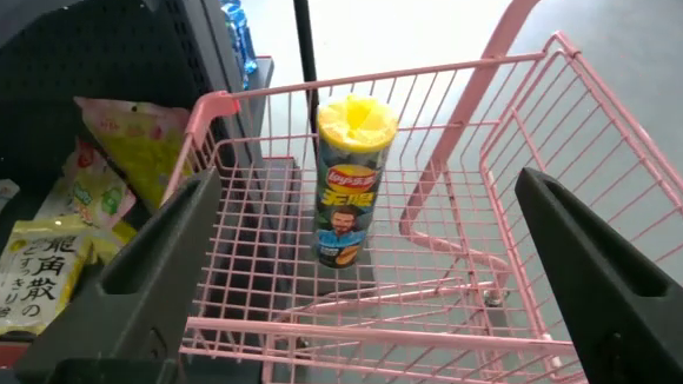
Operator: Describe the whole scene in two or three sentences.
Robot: A Lay's chip can with a yellow lid is in view at a pink wire shopping cart, between two dark gripper fingers. On the left, several colorful packaged bags sit on a dark shelf. The floor in the background is pale and smooth.
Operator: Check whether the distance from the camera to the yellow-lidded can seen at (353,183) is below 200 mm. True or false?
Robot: false
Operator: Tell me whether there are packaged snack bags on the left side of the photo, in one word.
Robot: Yes
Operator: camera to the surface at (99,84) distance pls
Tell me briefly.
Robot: Estimated at 527 mm.
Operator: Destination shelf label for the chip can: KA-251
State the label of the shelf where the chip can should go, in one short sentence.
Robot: The chip can should go to shelf KA-251.
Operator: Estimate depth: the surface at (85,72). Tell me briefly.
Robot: The surface at (85,72) sits about 513 mm away.
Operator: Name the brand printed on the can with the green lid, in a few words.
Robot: The lid is yellow; it's Lay's.
